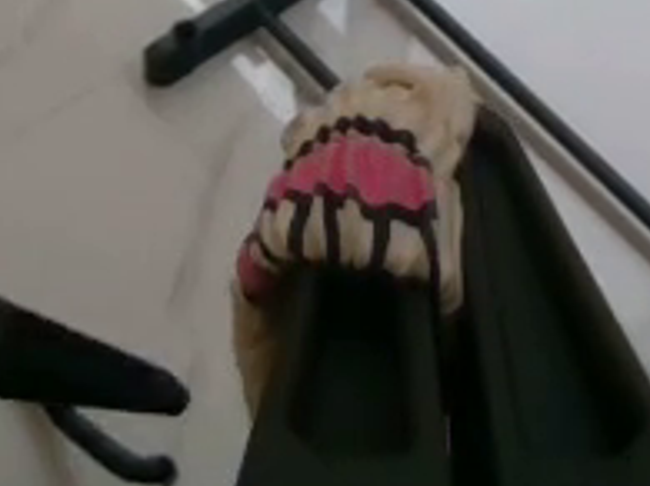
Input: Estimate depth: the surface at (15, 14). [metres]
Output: Around 1.080 metres.
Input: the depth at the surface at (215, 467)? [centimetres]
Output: Around 90.1 centimetres.
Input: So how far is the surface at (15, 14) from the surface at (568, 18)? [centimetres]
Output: Around 55.8 centimetres.
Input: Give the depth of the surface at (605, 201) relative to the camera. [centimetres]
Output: Around 97.7 centimetres.
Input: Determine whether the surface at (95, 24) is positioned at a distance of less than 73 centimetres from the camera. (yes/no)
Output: No.
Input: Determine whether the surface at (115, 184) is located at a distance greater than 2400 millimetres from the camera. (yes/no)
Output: No.
